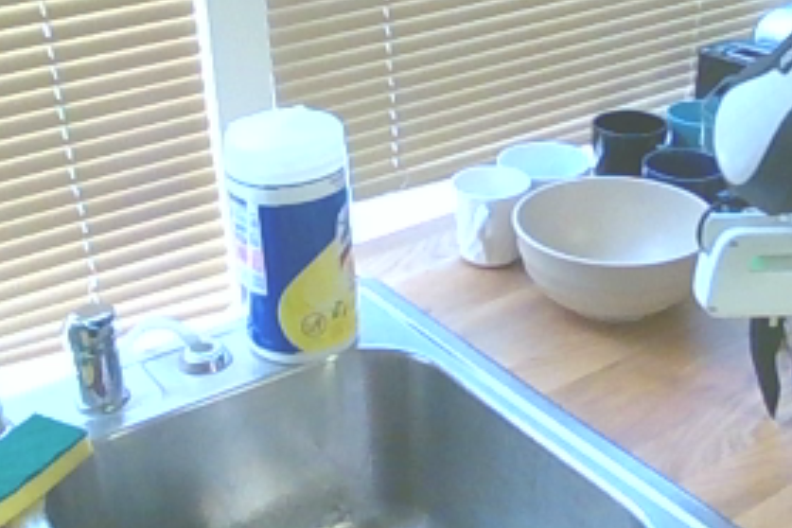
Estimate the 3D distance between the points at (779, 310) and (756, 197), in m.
0.191
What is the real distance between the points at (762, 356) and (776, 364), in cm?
1.4
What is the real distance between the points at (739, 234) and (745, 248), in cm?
1.3
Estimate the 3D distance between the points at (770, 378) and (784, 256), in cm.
10.9
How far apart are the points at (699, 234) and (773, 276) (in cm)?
6.3
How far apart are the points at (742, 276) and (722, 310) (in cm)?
3.1
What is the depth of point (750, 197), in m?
0.703
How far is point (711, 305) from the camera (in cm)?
85.1
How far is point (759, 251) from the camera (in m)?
0.834
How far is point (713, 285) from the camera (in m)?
0.845
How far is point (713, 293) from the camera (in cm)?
84.7
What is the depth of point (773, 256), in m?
0.838
